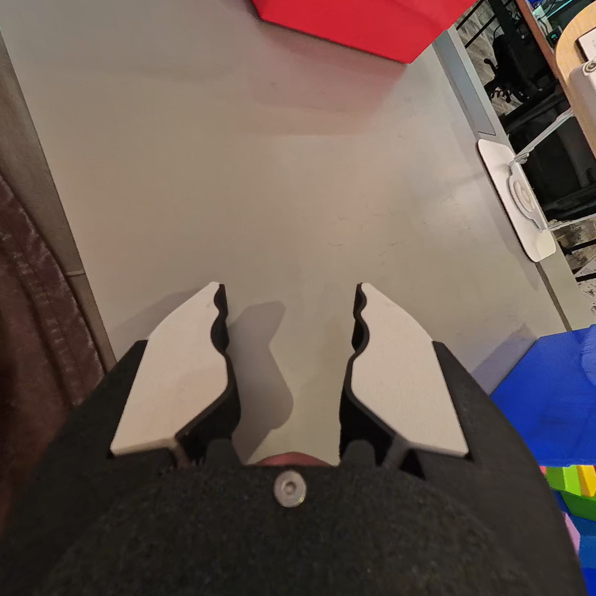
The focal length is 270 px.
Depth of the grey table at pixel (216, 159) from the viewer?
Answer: That's 7.1 inches.
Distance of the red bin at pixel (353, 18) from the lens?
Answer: 11.0 inches.
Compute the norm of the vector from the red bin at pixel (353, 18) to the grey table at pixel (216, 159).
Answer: My estimate is 9.5 inches.
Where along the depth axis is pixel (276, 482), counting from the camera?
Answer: It's about 1.9 inches away.
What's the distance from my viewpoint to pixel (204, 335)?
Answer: Pixel (204, 335) sits about 3.5 inches away.
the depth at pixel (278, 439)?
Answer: Looks like 5.8 inches.
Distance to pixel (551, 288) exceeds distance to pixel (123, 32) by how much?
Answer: 11.2 inches.
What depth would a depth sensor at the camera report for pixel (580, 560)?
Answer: Around 9.6 inches.
